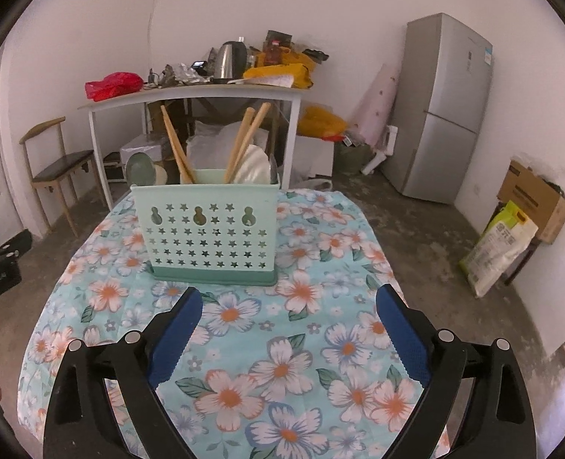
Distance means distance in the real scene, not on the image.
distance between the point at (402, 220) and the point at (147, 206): 154.0 centimeters
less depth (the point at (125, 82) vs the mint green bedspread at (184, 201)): Mint green bedspread not visible
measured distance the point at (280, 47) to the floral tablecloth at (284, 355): 152.6 centimeters
